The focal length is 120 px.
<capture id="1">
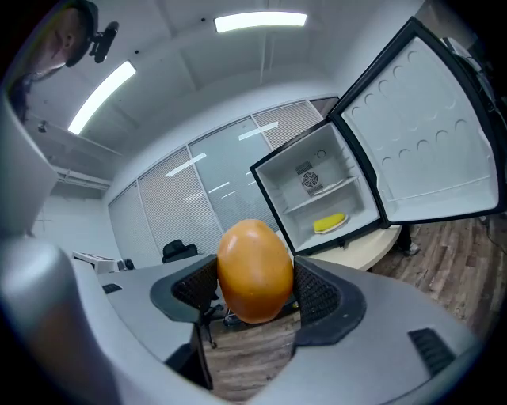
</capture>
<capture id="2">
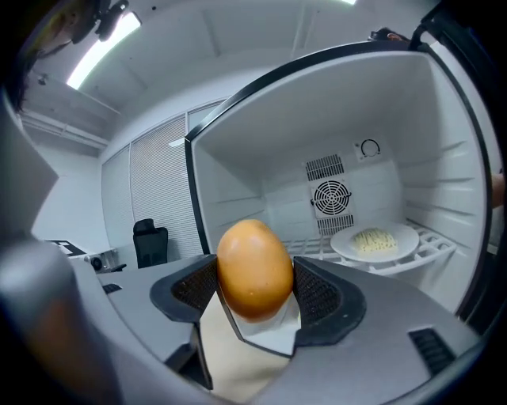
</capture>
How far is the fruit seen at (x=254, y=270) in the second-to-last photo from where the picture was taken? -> 7.3 centimetres.
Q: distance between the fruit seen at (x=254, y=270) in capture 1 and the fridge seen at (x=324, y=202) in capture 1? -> 64.2 centimetres.
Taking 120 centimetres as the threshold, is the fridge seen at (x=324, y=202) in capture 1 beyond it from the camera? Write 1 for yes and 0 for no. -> 0
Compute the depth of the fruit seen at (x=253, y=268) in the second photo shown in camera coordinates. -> 7.4 centimetres.
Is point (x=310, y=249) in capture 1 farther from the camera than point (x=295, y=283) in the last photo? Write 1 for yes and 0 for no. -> 1
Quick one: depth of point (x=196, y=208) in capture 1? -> 151.7 centimetres.
